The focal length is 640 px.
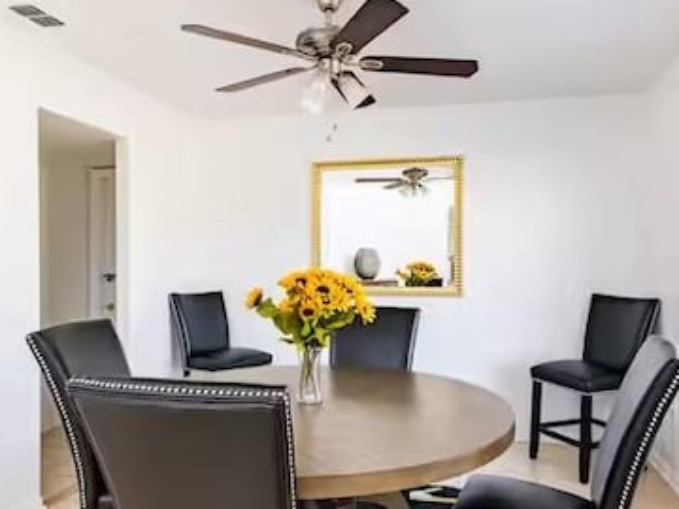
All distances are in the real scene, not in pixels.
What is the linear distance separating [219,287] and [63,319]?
134cm

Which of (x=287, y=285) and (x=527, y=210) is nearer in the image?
(x=287, y=285)

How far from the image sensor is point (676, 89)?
3.50 metres

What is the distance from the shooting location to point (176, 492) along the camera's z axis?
133 cm

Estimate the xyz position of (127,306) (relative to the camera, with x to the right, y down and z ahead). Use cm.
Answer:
(-134, 33, 402)

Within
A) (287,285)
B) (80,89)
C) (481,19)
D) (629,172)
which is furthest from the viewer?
(629,172)

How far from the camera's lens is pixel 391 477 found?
1490 millimetres

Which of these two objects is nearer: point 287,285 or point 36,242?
point 287,285

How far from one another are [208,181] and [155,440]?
12.3ft

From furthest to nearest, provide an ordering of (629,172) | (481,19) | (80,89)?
(629,172), (80,89), (481,19)

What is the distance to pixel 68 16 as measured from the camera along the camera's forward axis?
2.83 metres

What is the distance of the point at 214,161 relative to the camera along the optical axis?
489 centimetres

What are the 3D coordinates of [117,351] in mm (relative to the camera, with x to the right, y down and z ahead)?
(-893, 393, 2551)

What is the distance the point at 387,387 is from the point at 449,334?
80.5 inches

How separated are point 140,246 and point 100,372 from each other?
185 centimetres

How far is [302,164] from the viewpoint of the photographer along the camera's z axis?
15.5 feet

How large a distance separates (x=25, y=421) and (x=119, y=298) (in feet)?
3.79

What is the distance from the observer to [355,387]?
2.47m

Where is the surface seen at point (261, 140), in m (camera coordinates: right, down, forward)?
(-0.59, -0.85, 4.82)

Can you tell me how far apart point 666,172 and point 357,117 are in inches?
80.6

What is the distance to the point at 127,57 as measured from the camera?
3.41m

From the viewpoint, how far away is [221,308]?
183 inches

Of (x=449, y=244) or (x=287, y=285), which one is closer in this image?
(x=287, y=285)
